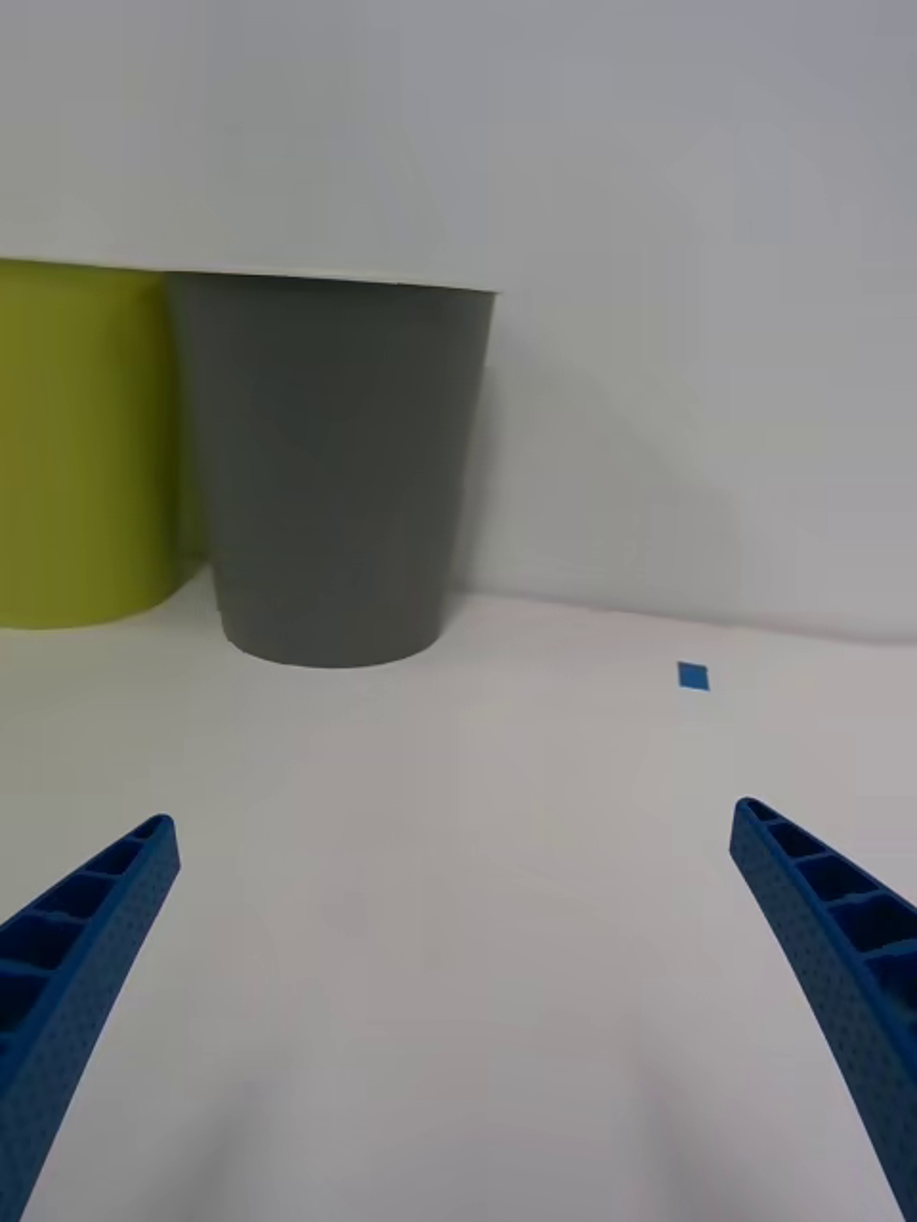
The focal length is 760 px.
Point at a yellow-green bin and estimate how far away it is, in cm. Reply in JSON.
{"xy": [86, 449], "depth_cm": 46.3}
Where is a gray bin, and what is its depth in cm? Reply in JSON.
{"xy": [335, 468], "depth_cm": 41.5}
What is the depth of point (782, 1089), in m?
0.230
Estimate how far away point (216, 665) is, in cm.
47.1
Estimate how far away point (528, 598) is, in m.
0.622
